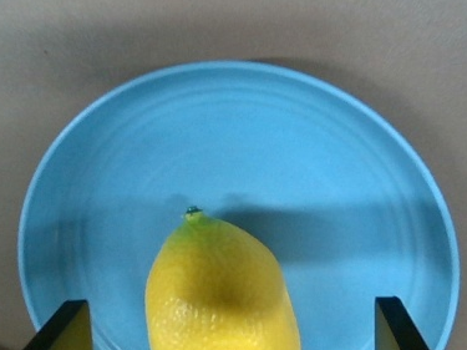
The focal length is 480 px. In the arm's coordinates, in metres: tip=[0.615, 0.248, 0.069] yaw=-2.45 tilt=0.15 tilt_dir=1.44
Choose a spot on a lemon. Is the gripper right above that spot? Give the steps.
Lemon: at (226, 345)
Going straight down, the gripper lands at: (246, 259)
Gap right in the picture ≈ -0.005 m
Gap up in the picture ≈ -0.025 m
Picture right, in the arm's axes = (cos(yaw), sin(yaw)) = (cos(-2.45), sin(-2.45)) = (-0.770, -0.638)
Picture up, in the arm's axes = (-sin(yaw), cos(yaw)) = (0.638, -0.770)
Move = gap right × picture right + gap up × picture up = -0.005 × (-0.770, -0.638) + (-0.025) × (0.638, -0.770) = (-0.012, 0.022) m
New position = tip + move = (0.615, 0.248) + (-0.012, 0.022) = (0.603, 0.270) m
Length of the move = √((-0.012)² + 0.022²) = 0.025 m
Lined up (within 0.02 m)? 0.025 ≥ 0.02, so no
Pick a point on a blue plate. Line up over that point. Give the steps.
Blue plate: at (258, 145)
Going straight down, the gripper lands at: (246, 259)
Gap right in the picture ≈ 0.001 m
Gap up in the picture ≈ 0.038 m
Picture right, in the arm's axes = (cos(yaw), sin(yaw)) = (cos(-2.45), sin(-2.45)) = (-0.770, -0.638)
Picture up, in the arm's axes = (-sin(yaw), cos(yaw)) = (0.638, -0.770)
Move = gap right × picture right + gap up × picture up = 0.001 × (-0.770, -0.638) + 0.038 × (0.638, -0.770) = (0.023, -0.030) m
New position = tip + move = (0.615, 0.248) + (0.023, -0.030) = (0.638, 0.218) m
Length of the move = √(0.023² + (-0.030)²) = 0.038 m
Already lined up (within 0.02 m)? 0.038 ≥ 0.02, so no
